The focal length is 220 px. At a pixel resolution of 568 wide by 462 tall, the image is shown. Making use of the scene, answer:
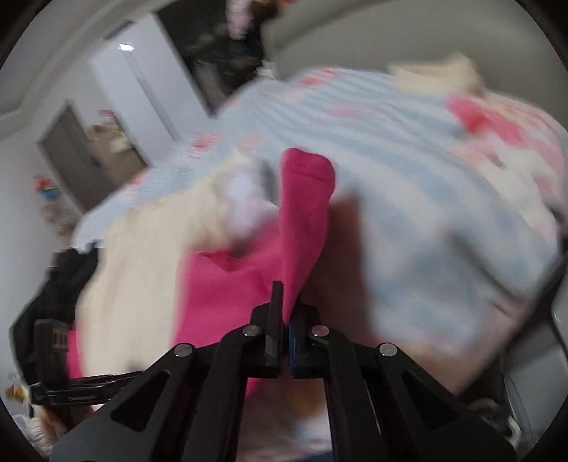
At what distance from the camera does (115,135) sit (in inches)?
63.24

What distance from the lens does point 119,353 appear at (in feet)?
0.98

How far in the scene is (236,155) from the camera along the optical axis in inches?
22.35

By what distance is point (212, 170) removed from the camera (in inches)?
24.15

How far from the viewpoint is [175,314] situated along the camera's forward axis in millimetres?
310

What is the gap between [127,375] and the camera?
0.18 meters

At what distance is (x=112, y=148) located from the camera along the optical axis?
1.67m

